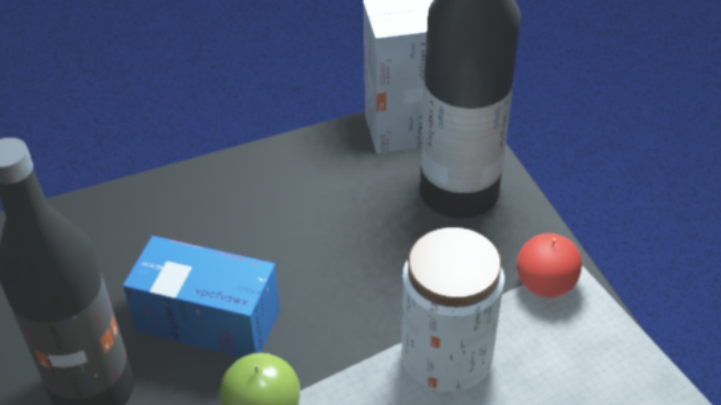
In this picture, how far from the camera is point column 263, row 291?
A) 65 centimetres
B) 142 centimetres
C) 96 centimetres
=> C)
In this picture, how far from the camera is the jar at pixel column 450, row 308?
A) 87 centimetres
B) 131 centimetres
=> A)
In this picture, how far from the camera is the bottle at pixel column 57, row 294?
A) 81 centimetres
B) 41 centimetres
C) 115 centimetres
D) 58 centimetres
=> A)
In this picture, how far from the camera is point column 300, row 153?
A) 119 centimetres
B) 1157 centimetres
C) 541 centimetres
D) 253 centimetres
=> A)
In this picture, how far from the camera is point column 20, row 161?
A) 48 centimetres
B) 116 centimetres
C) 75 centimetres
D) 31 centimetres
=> C)
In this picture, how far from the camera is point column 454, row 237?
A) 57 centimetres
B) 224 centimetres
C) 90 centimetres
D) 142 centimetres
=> C)
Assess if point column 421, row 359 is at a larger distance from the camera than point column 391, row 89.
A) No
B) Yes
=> A)
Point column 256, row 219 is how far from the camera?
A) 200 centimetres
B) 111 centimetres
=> B)
